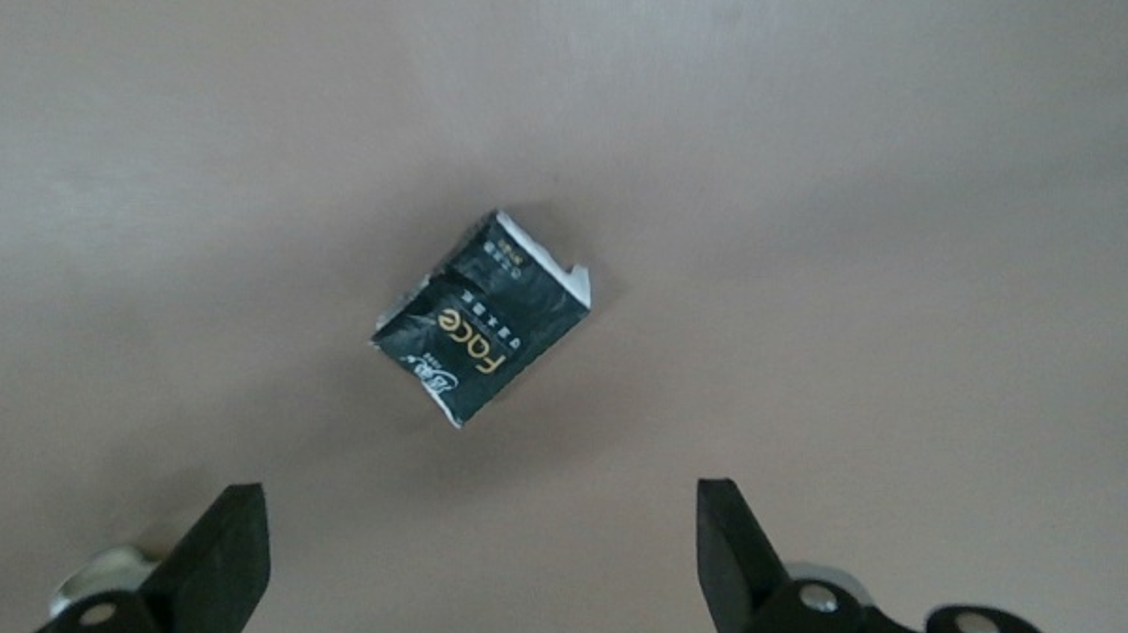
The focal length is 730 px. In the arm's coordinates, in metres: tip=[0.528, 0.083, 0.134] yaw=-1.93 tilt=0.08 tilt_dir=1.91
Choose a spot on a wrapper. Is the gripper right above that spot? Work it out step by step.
Wrapper: at (480, 316)
Going straight down, the gripper lands at: (518, 332)
Error right in the image ≈ -0.015 m
Error up in the image ≈ 0.007 m
Image right, in the arm's axes = (cos(yaw), sin(yaw)) = (cos(-1.93), sin(-1.93)) = (-0.352, -0.936)
Image up, in the arm's axes = (-sin(yaw), cos(yaw)) = (0.936, -0.352)
Move = error right · image right + error up · image up = -0.015 · (-0.352, -0.936) + 0.007 · (0.936, -0.352) = (0.012, 0.012) m
Target = tip + move = (0.528, 0.083) + (0.012, 0.012) = (0.540, 0.095) m
Length of the move = √(0.012² + 0.012²) = 0.017 m
Lined up (within 0.02 m)? 0.017 < 0.02, so yes
